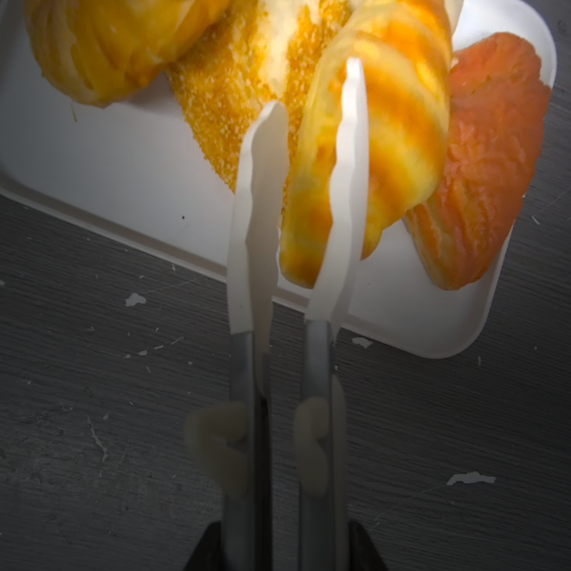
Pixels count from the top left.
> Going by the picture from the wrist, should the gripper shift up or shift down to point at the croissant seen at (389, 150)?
Up, toward the croissant seen at (389, 150).
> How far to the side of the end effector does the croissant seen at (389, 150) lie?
That's 4 cm to the right.
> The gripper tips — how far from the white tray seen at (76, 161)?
Roughly 21 cm.
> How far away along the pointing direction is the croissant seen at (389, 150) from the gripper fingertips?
10 cm forward.
